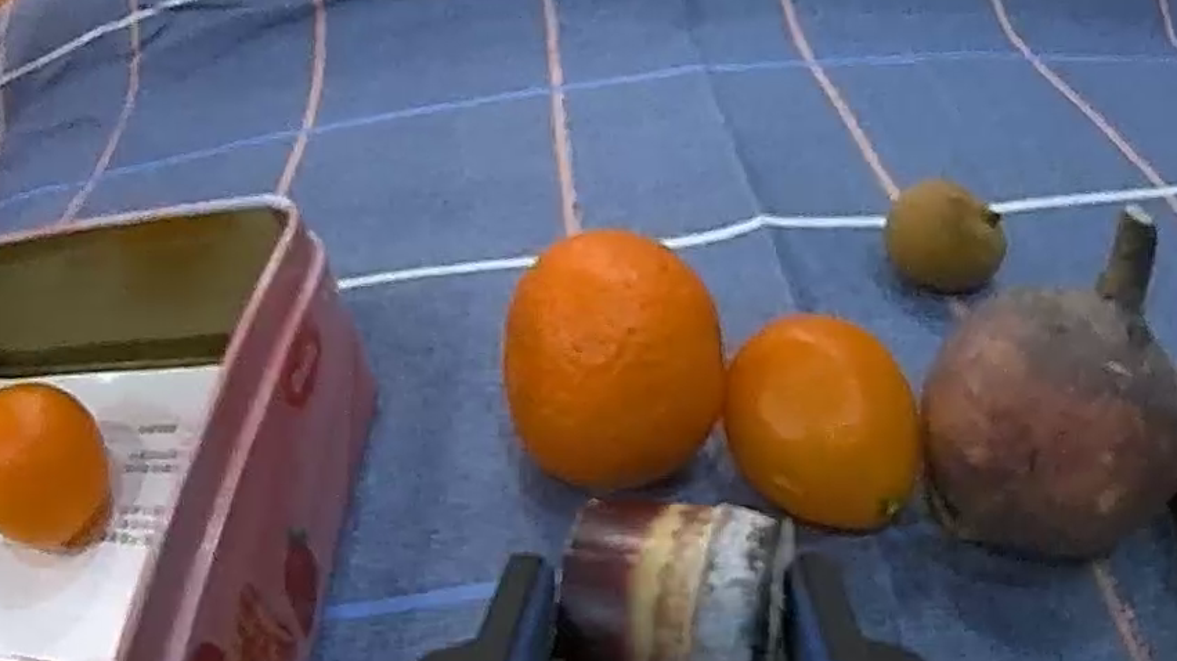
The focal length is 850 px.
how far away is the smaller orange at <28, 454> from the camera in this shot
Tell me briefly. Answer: Depth: 0.137 m.
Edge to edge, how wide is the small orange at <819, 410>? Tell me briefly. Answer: About 0.034 m across.
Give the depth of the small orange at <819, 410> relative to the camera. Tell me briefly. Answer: Maybe 0.140 m.
